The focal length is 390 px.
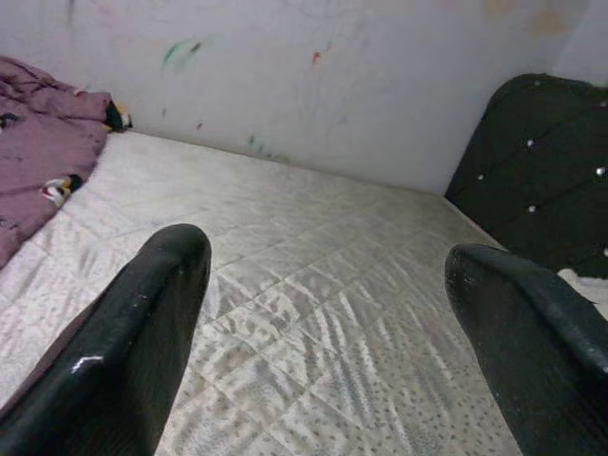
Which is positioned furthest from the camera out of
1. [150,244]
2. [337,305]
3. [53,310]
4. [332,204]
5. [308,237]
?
[332,204]

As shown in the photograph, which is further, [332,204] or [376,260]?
[332,204]

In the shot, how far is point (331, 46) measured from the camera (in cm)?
127.9

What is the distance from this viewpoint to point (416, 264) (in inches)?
39.93

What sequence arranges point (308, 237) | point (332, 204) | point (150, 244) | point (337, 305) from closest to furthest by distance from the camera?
1. point (150, 244)
2. point (337, 305)
3. point (308, 237)
4. point (332, 204)

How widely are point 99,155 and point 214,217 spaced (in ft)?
1.290

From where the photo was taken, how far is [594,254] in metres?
1.024

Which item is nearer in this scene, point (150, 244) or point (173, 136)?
point (150, 244)

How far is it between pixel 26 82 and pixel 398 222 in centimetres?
116.8

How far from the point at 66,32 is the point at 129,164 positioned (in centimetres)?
46.0

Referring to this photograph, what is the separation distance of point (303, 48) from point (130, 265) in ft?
4.371

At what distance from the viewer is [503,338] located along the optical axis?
3.10 inches

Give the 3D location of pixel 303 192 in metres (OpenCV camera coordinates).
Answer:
(-0.009, -0.111, 1.223)

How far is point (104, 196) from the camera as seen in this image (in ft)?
2.830

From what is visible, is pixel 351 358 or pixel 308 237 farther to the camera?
pixel 308 237

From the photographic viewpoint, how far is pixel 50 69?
3.778ft

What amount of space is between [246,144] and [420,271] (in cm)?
75.9

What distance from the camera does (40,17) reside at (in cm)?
108.7

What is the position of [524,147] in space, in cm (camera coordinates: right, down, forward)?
(73.3, -26.7, 128.3)

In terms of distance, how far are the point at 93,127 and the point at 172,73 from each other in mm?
307

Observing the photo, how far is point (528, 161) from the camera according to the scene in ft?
4.131

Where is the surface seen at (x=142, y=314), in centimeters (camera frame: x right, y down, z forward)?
(-2.8, 1.5, 6.5)

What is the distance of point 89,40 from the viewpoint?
1136 millimetres
